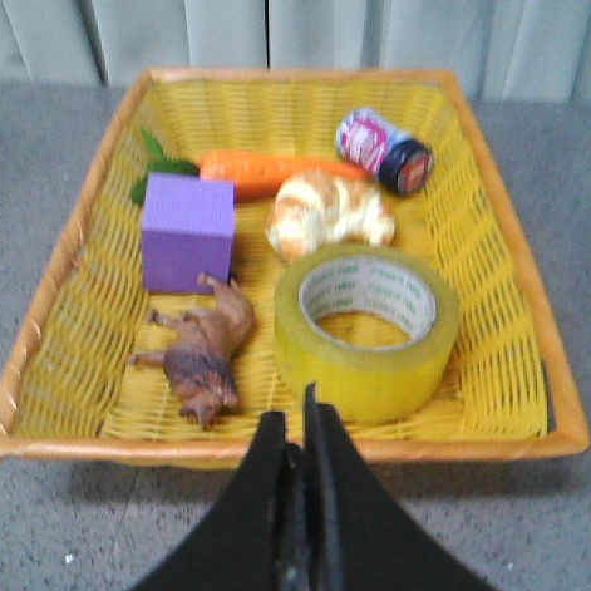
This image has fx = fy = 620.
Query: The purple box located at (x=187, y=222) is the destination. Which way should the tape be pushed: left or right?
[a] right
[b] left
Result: [b] left
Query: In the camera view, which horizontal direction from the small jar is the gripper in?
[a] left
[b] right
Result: [a] left
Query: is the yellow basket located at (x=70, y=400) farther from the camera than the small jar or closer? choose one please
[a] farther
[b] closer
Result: [b] closer
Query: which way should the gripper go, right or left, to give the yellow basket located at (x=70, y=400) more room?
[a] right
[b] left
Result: [a] right
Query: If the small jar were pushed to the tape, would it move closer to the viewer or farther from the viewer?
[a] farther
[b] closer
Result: [b] closer
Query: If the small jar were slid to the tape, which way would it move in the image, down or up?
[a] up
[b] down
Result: [b] down
